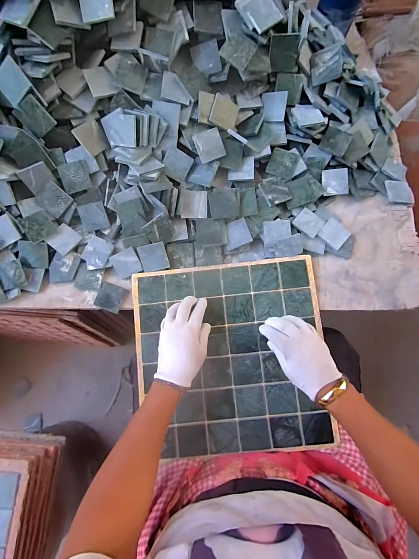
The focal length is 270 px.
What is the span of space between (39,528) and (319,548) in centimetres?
50.6

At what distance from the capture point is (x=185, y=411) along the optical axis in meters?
0.46

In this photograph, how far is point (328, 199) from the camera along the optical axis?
20.88 inches

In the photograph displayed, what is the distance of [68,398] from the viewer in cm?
92.6

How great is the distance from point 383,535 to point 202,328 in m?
0.38

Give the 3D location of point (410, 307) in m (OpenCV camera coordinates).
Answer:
(0.352, 0.049, 0.473)

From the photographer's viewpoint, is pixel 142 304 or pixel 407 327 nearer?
pixel 142 304

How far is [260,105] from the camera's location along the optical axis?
51.6 centimetres

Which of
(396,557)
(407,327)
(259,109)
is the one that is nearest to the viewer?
(396,557)

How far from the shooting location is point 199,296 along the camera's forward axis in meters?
0.49

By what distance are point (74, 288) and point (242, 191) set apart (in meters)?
0.38

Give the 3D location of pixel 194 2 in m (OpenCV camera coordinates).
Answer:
(-0.025, -0.463, 0.446)

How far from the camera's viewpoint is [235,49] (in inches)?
17.57

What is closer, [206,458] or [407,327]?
[206,458]

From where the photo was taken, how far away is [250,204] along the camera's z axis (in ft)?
1.65

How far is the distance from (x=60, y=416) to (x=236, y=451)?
2.409 ft

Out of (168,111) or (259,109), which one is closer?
(168,111)

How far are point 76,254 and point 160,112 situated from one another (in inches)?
12.07

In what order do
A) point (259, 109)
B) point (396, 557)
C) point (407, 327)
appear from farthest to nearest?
point (407, 327) → point (259, 109) → point (396, 557)

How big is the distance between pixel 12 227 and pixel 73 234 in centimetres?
10.2

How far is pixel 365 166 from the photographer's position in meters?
0.55

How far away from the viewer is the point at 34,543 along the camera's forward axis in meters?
0.46

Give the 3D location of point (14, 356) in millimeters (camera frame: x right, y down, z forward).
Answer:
(-764, 302, 1041)
